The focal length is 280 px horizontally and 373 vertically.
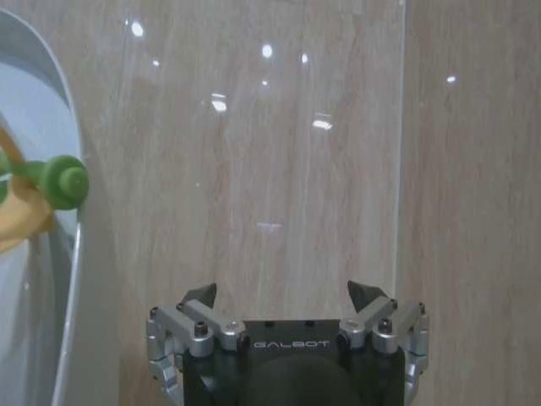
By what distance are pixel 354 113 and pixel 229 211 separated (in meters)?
0.315

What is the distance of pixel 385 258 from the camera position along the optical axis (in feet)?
1.883

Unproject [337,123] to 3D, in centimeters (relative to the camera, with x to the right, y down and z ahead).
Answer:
(13.8, -13.9, 59.3)

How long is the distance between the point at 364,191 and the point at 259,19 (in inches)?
14.31

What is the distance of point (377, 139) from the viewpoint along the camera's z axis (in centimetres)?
59.7

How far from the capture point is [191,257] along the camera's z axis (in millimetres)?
553

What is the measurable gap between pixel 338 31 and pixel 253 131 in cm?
25.8

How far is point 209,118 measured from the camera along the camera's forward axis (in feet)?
1.881

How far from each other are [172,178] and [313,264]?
32.0 centimetres

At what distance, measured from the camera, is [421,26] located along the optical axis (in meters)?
0.579

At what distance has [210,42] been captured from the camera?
0.581m

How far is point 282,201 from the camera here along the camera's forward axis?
1.889 ft

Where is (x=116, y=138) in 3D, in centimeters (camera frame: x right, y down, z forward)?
(-32.5, -10.7, 55.3)

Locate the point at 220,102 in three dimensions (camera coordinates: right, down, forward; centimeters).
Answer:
(-11.5, -16.8, 57.7)

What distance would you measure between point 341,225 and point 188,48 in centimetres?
43.4

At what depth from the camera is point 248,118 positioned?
0.579 m

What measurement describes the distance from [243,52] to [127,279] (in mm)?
427

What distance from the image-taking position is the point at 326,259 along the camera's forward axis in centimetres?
57.4
